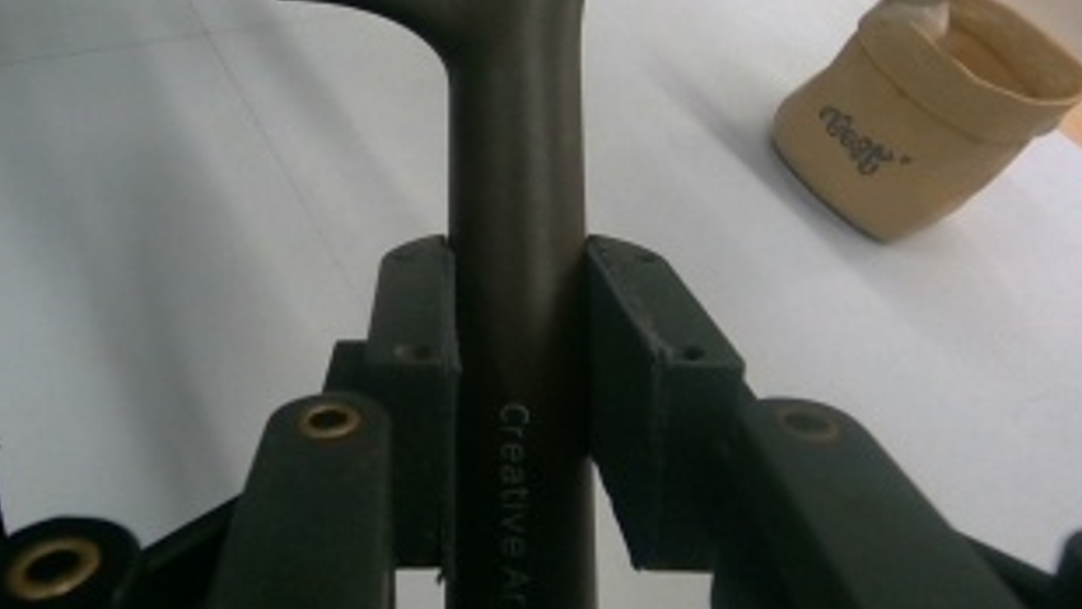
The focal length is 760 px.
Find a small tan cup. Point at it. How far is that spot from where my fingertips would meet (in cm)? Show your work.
Where the fingertips would meet: pixel (507, 309), depth ≈ 11.2 cm
Small tan cup: pixel (905, 127), depth ≈ 27.9 cm
Ahead = object depth − fingertip depth = 27.9 − 11.2 = 16.7 cm
Right of the fingertips ≈ 16.0 cm
Down from the fingertips ≈ -5.7 cm
Total distance = √(ahead² + right² + down²) = √(16.7² + 16.0² + (-5.7)²) = 23.8 cm
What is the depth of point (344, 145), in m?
0.286
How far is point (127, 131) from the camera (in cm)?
26.9
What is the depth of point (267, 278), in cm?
24.2
